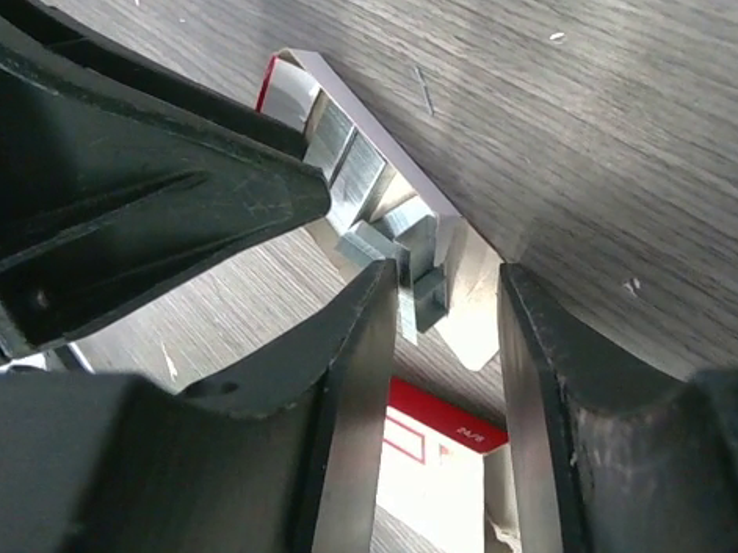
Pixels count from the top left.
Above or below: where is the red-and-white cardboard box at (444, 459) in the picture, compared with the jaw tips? below
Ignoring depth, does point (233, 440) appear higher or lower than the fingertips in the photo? lower
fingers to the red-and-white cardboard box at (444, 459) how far approximately 51 mm
